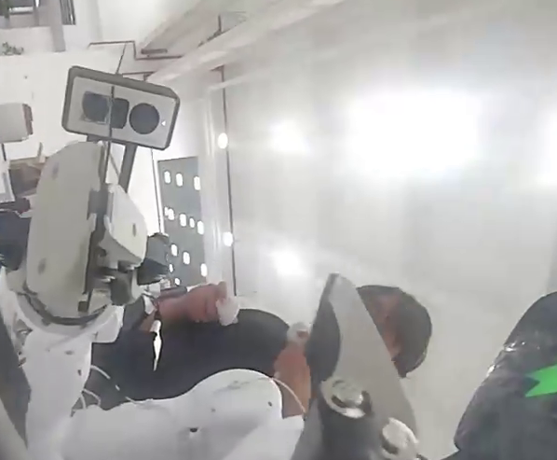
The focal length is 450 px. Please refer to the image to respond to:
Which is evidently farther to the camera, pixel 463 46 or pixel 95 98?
pixel 463 46

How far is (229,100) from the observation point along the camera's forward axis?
7.48m

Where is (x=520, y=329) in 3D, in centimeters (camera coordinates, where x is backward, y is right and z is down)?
(-54.4, 26.0, 11.0)

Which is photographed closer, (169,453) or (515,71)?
(169,453)

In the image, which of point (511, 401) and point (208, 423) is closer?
point (511, 401)

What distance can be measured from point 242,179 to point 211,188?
24.01 inches

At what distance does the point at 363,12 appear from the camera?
5.67m

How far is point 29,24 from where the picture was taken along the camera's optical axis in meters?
6.15

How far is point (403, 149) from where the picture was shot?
550.0 cm

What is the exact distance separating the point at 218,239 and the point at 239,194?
89.2cm

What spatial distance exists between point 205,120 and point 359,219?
3.34 meters

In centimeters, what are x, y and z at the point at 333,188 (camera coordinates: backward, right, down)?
(-622.3, 68.9, -53.1)

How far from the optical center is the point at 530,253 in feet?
15.58

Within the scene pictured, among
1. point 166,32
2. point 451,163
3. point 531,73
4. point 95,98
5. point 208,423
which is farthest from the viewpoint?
point 166,32

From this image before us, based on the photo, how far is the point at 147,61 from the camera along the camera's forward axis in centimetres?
762.2

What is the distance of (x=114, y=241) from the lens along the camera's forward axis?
5.87 inches

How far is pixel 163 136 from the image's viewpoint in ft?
0.83

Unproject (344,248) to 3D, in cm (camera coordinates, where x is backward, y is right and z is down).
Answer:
(-620.4, 83.1, 25.3)

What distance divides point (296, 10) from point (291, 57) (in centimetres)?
62.1

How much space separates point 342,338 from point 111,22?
25.787 ft

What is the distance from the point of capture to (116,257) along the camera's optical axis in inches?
6.31

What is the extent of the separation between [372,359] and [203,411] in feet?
1.61

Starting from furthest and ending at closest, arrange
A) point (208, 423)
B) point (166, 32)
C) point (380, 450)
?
point (166, 32) > point (208, 423) > point (380, 450)
